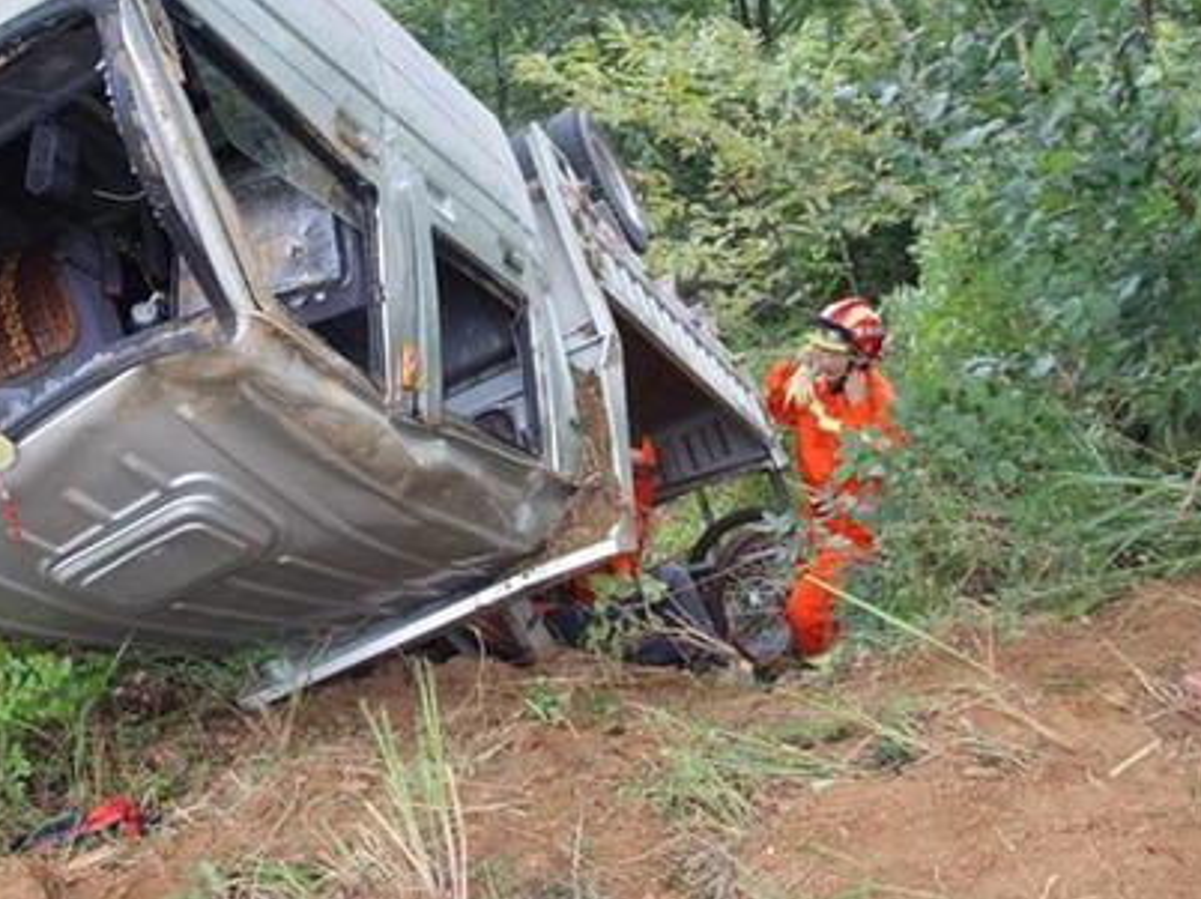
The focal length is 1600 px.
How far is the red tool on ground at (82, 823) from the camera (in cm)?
383.2
